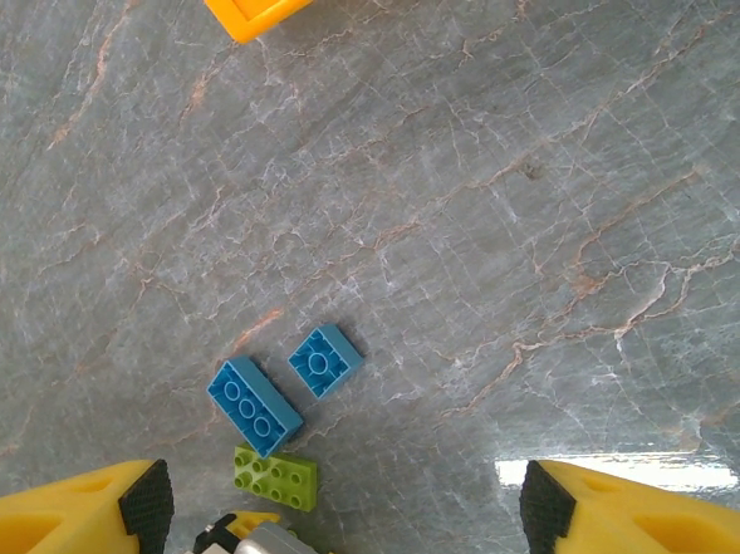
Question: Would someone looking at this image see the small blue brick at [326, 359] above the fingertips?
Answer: Yes

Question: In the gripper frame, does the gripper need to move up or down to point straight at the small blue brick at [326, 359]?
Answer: Down

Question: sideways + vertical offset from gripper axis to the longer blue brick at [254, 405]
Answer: Left: 2.3in, down: 5.2in

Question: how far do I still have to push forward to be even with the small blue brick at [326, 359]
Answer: 7.0in

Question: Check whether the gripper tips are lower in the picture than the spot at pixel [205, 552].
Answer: No

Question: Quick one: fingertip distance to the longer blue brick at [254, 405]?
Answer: 9.4in

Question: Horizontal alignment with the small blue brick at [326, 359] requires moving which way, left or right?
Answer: Left

